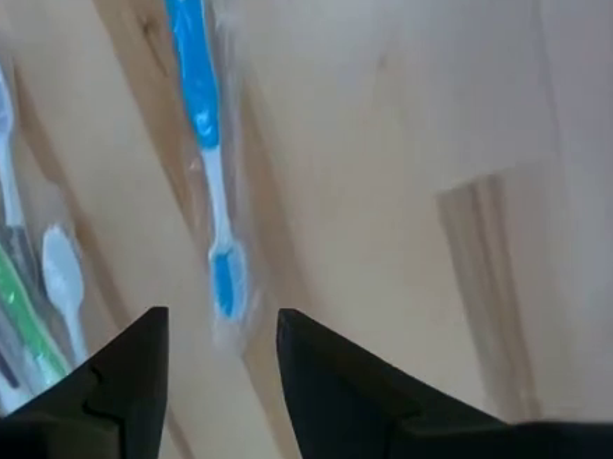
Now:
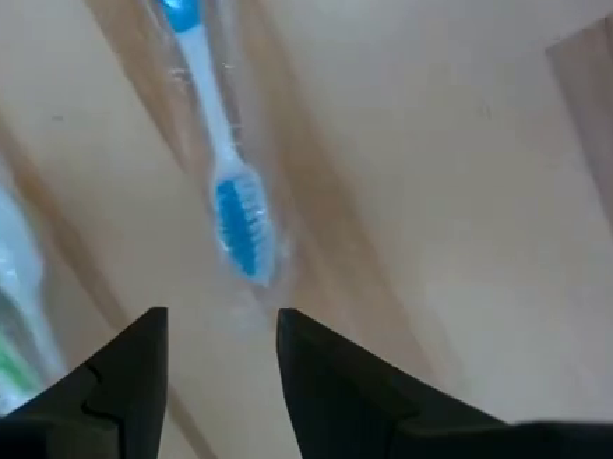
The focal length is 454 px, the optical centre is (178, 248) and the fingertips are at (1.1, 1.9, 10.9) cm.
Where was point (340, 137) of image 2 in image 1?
[300, 234]
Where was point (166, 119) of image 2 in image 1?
[186, 199]
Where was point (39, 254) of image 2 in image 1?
[82, 281]
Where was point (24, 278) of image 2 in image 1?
[70, 297]
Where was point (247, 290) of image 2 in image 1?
[225, 326]
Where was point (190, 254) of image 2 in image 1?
[189, 296]
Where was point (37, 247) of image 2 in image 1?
[81, 276]
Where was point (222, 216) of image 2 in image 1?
[216, 277]
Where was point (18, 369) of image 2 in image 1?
[57, 359]
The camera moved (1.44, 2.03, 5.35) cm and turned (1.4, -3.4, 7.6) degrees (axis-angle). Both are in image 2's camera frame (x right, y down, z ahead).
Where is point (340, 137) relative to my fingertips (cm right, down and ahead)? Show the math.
Same point in image 1: (300, 234)
Lens distortion: small
Corrected for the turn = (300, 234) rotated by (-1.4, 3.4, -7.6) degrees = (327, 227)
Disparity in y = 227 - 137 = 90 px
Pixels from centre = 227 - 248 = -21 px
Depth = (focal length · move down - pixels from centre · move ahead) / disparity = (454 · 2.03 - (-21) · 5.35) / 90 = (921.62 - (-112.35)) / 90 = 1033.97 / 90 = 11.5 cm
Right of the camera = (x - centre x) · depth / focal length = (340 - 178) · 11.5 / 454 = 4.1 cm
Down from the camera = (y - centre y) · depth / focal length = (137 - 248) · 11.5 / 454 = -2.8 cm
From the fingertips = (right, down, depth) - fingertips = (4.1, -2.8, 11.5) - (1.1, 1.9, 10.9) = (3.0, -4.7, 0.6) cm
Between the fingers? no
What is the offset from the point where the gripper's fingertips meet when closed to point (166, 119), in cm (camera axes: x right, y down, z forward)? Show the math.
Same point in image 1: (186, 199)
Lens distortion: small
Corrected for the turn = (186, 199) rotated by (-1.4, 3.4, -7.6) degrees = (207, 208)
Disparity in y = 208 - 119 = 89 px
Pixels from centre = 208 - 248 = -40 px
Depth = (focal length · move down - pixels from centre · move ahead) / disparity = (454 · 2.03 - (-40) · 5.35) / 89 = (921.62 - (-214)) / 89 = 1135.62 / 89 = 12.8 cm
Right of the camera = (x - centre x) · depth / focal length = (166 - 178) · 12.8 / 454 = -0.3 cm
Down from the camera = (y - centre y) · depth / focal length = (119 - 248) · 12.8 / 454 = -3.6 cm
From the fingertips = (right, down, depth) - fingertips = (-0.3, -3.6, 12.8) - (1.1, 1.9, 10.9) = (-1.4, -5.5, 1.9) cm
Between the fingers? no
